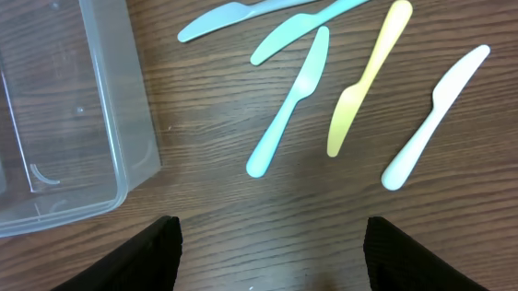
Drag the white knife located at (453, 82) horizontally toward the nearest side edge of the frame. Which of its sides is at the back, right or left?
A. left
B. right
A. left
If you cropped rows off the top of the photo one at a time, which of the white knife located at (453, 82) or the yellow knife located at (400, 11) would disappear first?
A. the yellow knife
B. the white knife
A. the yellow knife
Which half of the photo, left or right, would you crop off to get rid of the yellow knife located at (400, 11)?
A. right
B. left
A. right
Suppose the yellow knife located at (400, 11) was the goal and the gripper had been traveling to the left as the camera sees it. Has it overshot or stopped short?
A. overshot
B. stopped short
A. overshot
